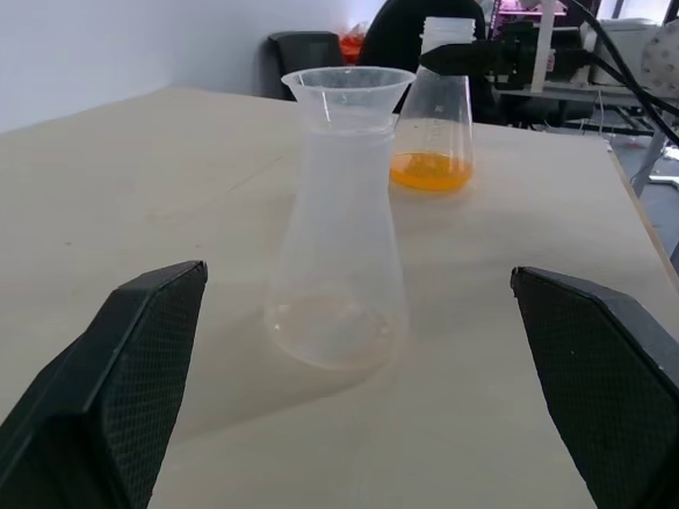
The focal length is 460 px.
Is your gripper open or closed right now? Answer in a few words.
It is open.

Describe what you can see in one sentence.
Two black gripper fingers frame a translucent flask-shaped container with a funnel-like top on a pale table, with a second flask holding orange liquid behind it next to another black gripper, and chairs and equipment in the background.

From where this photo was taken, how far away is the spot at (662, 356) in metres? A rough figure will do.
approx. 0.06 metres

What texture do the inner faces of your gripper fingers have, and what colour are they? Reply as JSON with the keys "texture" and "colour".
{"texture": "fine grid of small bumps or dimples", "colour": "black"}

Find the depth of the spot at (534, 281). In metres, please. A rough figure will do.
approx. 0.10 metres

